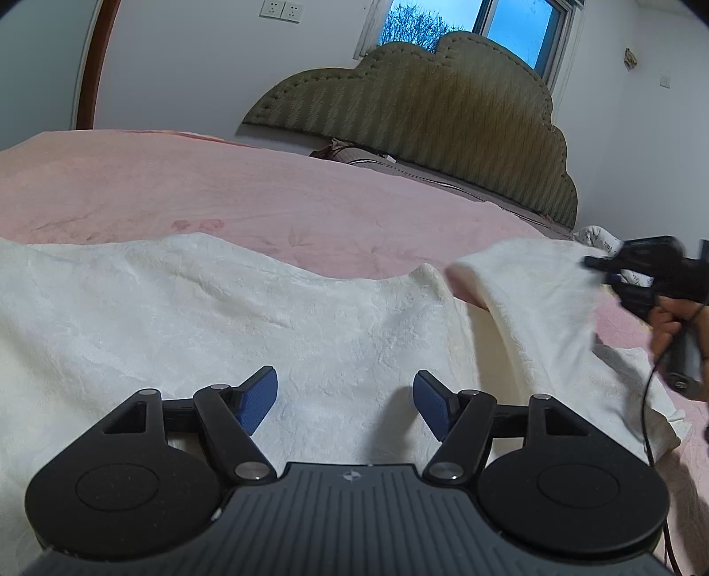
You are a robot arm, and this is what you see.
Query: What's the distance from my viewpoint to pixel (196,240)? Use inches. Just the number.
Result: 8.2
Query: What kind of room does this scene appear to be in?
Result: A bedroom
Query: checking depth order, pixel (574,220) or the crumpled white cloth at (595,236) nearer the camera?
Result: crumpled white cloth at (595,236)
Query: Figure out the depth difference between the olive padded headboard at (425,115) and the closer pink bedspread at (221,195)
Use inches. Just the number.
Result: 38.0
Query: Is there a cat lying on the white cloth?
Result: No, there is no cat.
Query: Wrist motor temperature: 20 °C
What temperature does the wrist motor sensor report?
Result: 20 °C
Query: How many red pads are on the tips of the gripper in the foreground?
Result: None are red; its two pads are blue.
